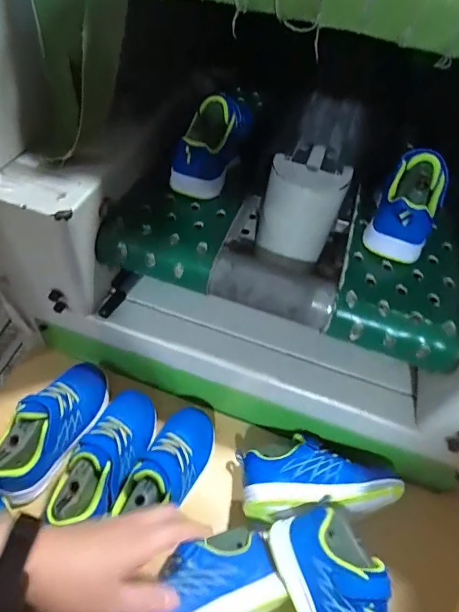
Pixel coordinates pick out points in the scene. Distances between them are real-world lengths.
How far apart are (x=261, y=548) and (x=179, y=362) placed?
0.235 meters

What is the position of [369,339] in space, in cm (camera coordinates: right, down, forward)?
(15.3, 3.7, 45.0)

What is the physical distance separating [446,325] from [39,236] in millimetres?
460

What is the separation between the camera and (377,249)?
1.595 feet

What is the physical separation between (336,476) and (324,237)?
0.990ft

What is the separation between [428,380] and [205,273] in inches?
11.42

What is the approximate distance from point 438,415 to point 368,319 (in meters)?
0.133

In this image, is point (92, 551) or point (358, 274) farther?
point (358, 274)

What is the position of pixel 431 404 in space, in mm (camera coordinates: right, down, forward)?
(225, 110, 462)

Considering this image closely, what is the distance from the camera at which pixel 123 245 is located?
469 mm

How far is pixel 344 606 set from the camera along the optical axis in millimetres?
406

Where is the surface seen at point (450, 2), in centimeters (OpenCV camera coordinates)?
(16.1, -22.1, 30.1)

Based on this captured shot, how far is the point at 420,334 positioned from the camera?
0.440m

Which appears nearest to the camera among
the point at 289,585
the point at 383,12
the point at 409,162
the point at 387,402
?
the point at 383,12

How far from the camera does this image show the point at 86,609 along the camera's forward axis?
30.6 centimetres

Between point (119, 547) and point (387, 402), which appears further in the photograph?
point (387, 402)

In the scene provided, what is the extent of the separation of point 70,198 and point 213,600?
17.18 inches

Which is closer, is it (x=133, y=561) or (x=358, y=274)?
(x=133, y=561)

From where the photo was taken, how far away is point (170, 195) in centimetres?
51.5

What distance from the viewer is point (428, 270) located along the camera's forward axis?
485mm

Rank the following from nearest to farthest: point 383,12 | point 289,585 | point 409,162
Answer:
point 383,12 < point 289,585 < point 409,162

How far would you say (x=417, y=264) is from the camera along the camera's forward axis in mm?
489

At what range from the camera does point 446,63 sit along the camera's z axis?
13.35 inches
